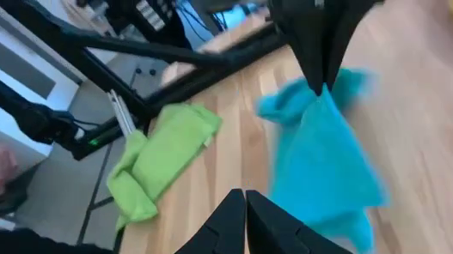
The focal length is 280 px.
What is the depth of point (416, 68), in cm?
32.1
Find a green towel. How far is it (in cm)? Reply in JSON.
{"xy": [155, 159], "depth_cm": 48.7}
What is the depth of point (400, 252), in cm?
23.5
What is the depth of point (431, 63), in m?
0.31
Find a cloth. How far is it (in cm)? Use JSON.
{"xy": [327, 185], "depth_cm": 24.0}
